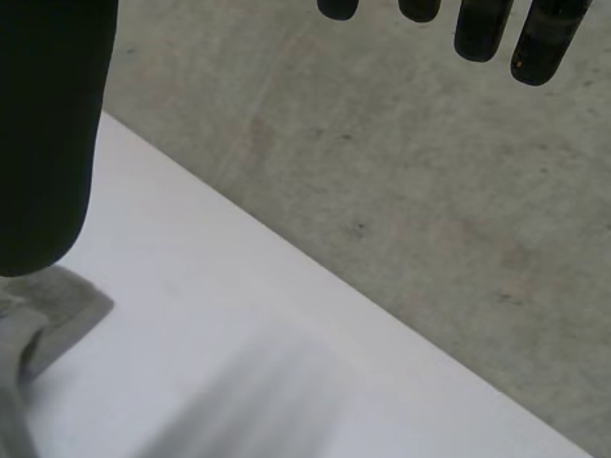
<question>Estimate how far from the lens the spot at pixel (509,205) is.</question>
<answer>24.5 in</answer>
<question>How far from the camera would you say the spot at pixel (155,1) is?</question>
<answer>28.3 in</answer>
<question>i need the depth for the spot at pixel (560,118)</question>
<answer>23.0 in</answer>
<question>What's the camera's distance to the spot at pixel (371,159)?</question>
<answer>26.3 in</answer>
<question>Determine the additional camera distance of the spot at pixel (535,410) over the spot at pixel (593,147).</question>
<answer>3.5 in</answer>
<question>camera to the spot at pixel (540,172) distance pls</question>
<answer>23.7 in</answer>
